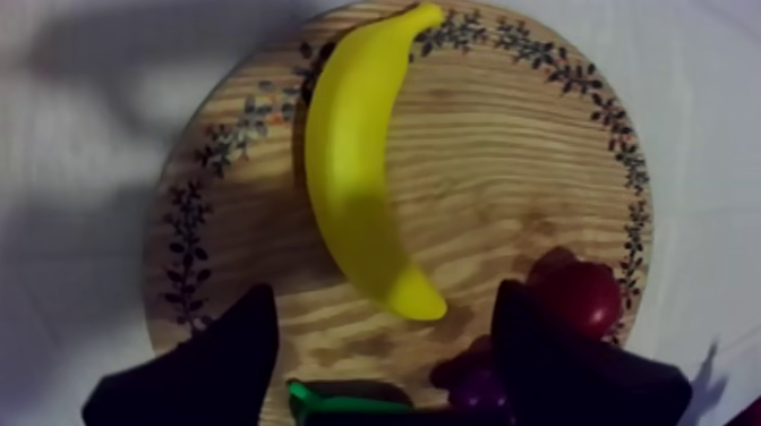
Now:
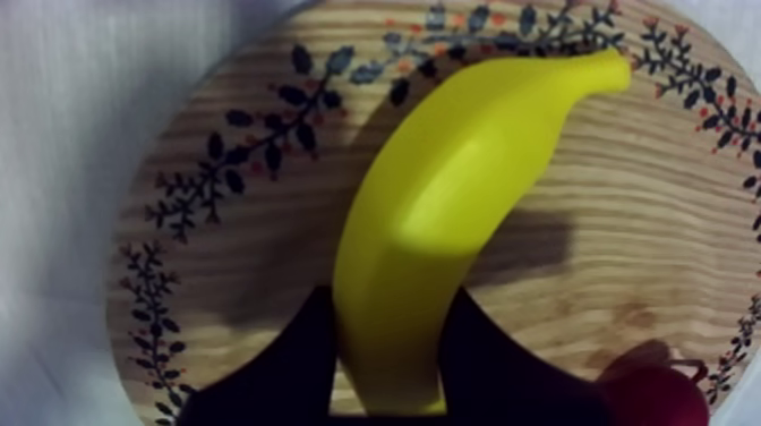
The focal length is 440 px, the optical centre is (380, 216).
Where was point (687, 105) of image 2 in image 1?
[535, 67]
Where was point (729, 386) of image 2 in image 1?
[639, 290]
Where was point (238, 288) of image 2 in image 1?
[256, 213]
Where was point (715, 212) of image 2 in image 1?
[575, 140]
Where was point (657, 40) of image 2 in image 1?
[506, 29]
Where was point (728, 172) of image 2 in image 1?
[576, 109]
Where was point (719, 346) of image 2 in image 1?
[615, 250]
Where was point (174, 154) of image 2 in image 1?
[221, 110]
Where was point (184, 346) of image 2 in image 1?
[209, 273]
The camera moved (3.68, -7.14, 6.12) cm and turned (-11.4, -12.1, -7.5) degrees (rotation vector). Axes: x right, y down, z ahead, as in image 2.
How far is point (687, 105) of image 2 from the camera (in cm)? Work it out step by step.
Match in image 1: (535, 67)
Lens distortion: too large to triangulate
Depth by eye ≈ 12.1 cm
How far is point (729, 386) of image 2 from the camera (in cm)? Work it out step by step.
Match in image 1: (639, 290)
Lens distortion: too large to triangulate
Depth by eye ≈ 18.3 cm
